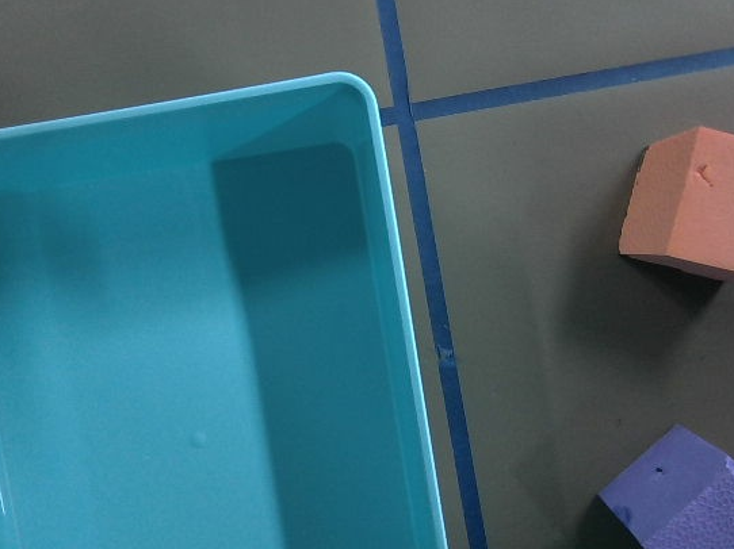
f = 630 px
Where along the depth axis is pixel [633, 265], counting from the camera? In m, please. Just the number.
0.344
Where along the depth axis is pixel [643, 496], counting from the camera? In m, please. Just the number.
0.326
Where along the depth axis is pixel [130, 459], counting from the camera? In m, please. Just the number.
0.344
Where along the depth axis is pixel [83, 126], counting from the camera? In m, please. Just the number.
0.240
